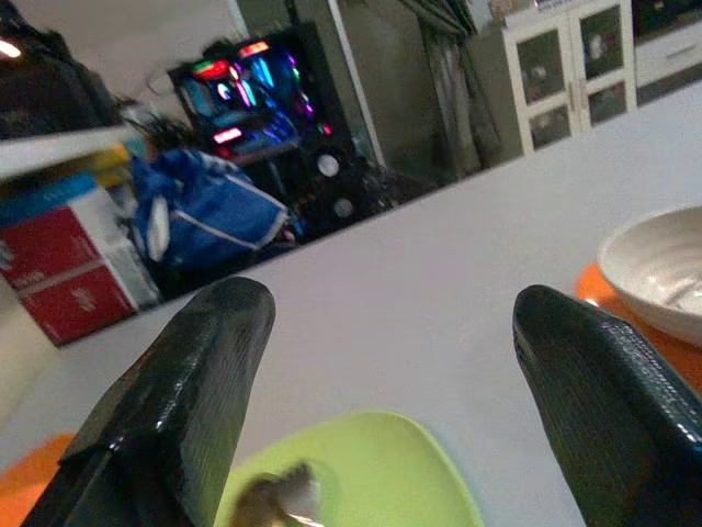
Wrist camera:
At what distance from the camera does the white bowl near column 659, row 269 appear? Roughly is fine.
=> 343 mm
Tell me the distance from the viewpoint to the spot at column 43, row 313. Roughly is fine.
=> 732 mm
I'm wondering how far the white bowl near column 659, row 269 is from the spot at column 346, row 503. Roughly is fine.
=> 287 mm
